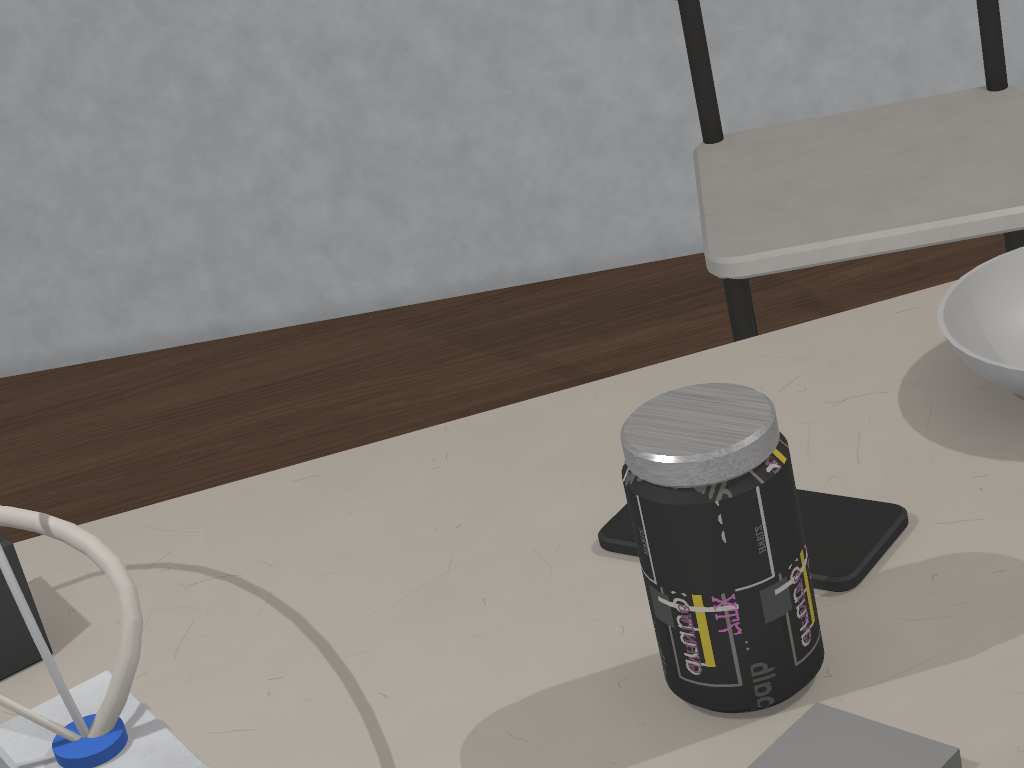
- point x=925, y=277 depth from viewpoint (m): 3.43
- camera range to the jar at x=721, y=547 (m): 0.87
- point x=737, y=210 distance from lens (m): 2.65
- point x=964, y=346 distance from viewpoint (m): 1.12
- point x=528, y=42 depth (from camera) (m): 3.54
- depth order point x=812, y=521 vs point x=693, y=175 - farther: point x=693, y=175
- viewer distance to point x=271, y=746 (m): 0.97
